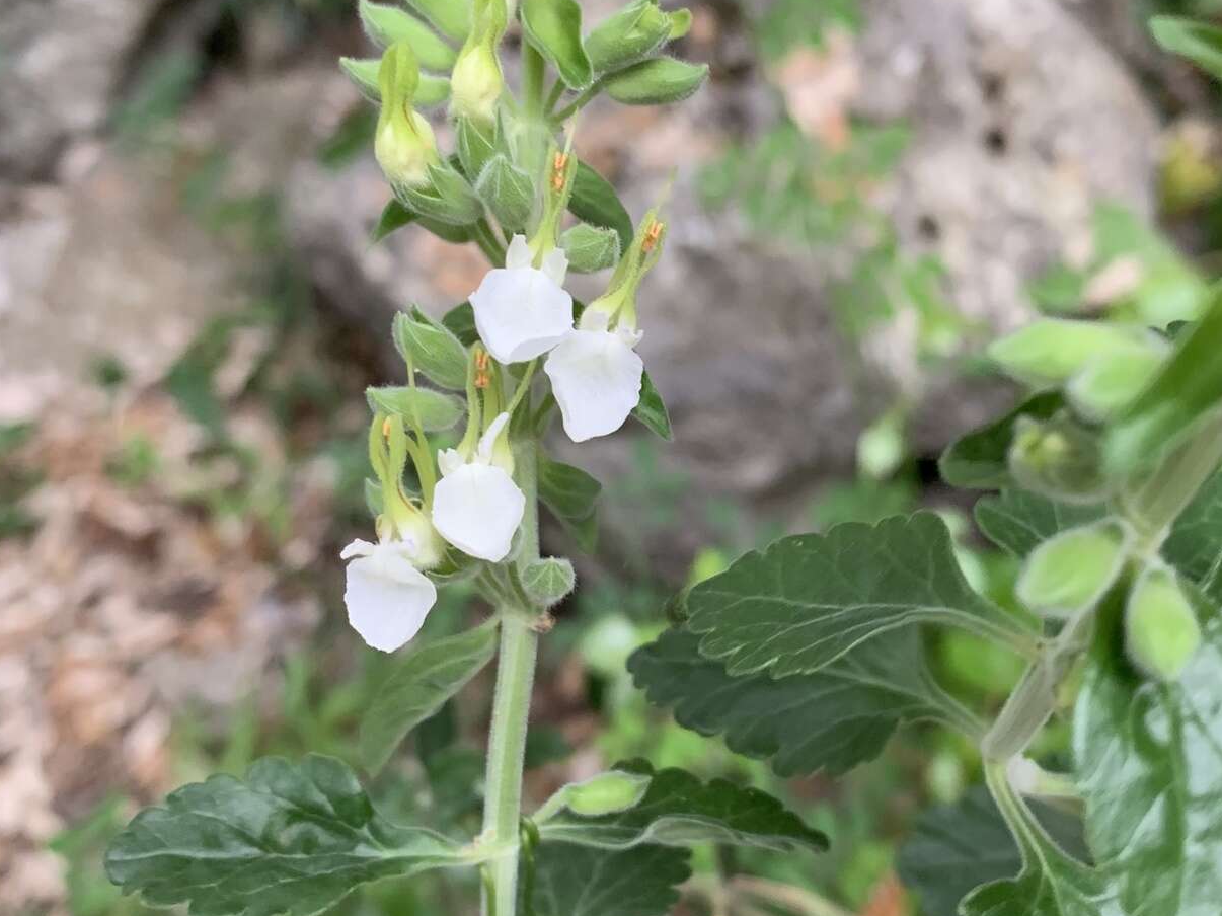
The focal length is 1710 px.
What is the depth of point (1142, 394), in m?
0.126
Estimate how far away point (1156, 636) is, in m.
0.134
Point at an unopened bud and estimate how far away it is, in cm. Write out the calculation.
Location: (403, 124)
Opposite edges: (395, 47), (409, 187)
Size in pixels = √((409 - 395)² + (187 - 47)²) = 141 px
Actual size ≈ 1.3 cm
Distance from the camera = focal length × actual size / size in pixels = 1710 × 1.3 / 141 = 15.8 cm
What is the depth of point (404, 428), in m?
0.166
